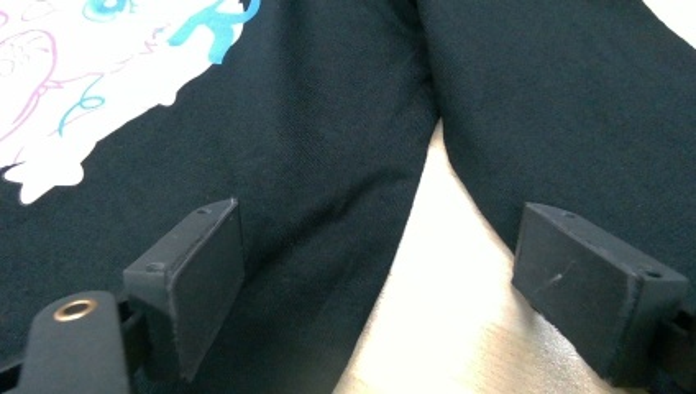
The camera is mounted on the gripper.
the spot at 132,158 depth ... 4.2 inches
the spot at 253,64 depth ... 5.3 inches
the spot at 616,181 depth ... 4.1 inches
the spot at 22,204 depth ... 3.8 inches
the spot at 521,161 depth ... 4.2 inches
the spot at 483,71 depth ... 5.2 inches
